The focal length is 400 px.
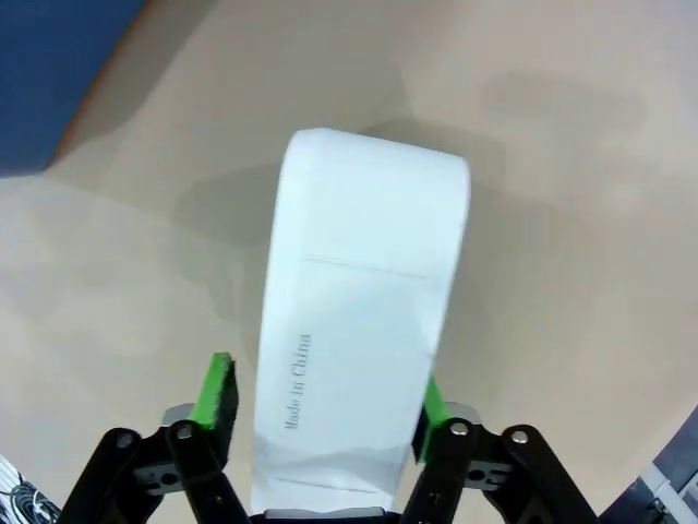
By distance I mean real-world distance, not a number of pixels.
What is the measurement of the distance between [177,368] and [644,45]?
0.298 meters

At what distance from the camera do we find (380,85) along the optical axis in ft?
0.505

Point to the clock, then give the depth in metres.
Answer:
(360, 306), 0.100 metres

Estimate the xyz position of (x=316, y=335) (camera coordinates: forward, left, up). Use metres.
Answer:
(0.102, 0.009, -0.017)

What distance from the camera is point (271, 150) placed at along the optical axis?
0.161 meters

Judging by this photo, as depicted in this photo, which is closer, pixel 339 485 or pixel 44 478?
pixel 339 485

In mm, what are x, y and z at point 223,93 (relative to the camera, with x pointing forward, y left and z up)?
(156, 56, 78)

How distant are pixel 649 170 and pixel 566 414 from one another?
0.445 ft

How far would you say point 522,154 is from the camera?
6.19 inches

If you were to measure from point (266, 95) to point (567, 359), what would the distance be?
19.0cm

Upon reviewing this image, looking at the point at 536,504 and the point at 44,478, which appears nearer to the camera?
the point at 536,504

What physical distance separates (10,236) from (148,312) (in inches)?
4.40

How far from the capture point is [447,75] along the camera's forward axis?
15.2cm

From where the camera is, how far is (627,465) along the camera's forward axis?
190mm

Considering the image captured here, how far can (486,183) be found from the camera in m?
0.161

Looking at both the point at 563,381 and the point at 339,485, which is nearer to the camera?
the point at 339,485

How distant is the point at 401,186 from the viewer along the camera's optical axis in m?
0.095

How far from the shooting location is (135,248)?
0.172 m
